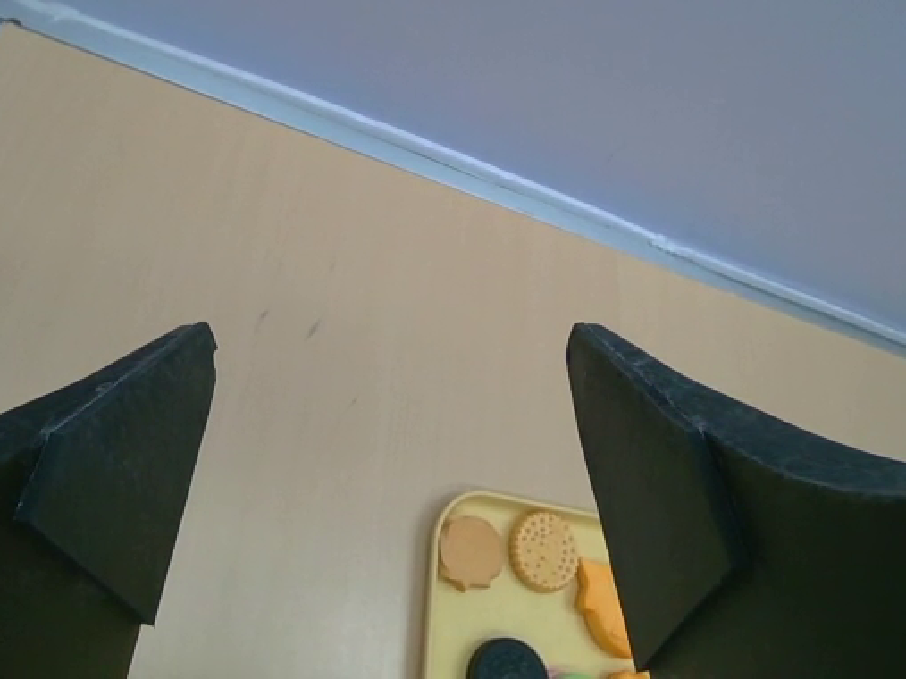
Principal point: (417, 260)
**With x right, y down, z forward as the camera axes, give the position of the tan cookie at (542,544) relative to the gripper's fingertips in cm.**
(8.5, 16.4, 29.3)

